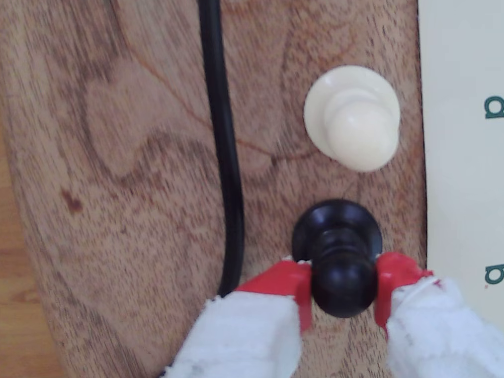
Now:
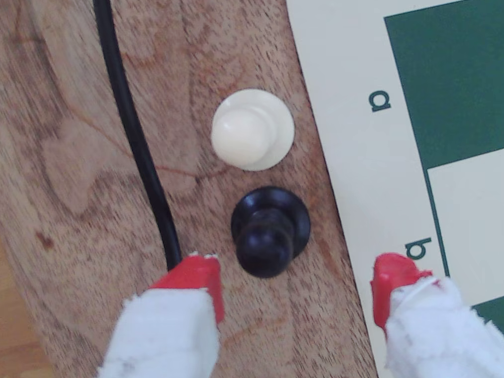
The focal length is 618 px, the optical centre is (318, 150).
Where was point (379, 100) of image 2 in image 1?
[495, 106]
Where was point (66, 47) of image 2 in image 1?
out of view
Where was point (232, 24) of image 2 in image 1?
out of view
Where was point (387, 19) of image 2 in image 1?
out of view
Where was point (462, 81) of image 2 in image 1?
out of view
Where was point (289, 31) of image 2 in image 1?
[412, 8]
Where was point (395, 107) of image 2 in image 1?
out of view
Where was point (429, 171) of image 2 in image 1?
out of view
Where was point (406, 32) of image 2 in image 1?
out of view
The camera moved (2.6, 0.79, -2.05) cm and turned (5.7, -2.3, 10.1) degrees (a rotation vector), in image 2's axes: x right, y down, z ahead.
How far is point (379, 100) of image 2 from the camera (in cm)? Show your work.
Same point in image 1: (495, 106)
Lens distortion: too large to triangulate
Depth ≈ 14.0 cm
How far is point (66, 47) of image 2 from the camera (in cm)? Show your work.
Same point in image 1: out of view, so can't triangulate
Depth ≈ 13.9 cm
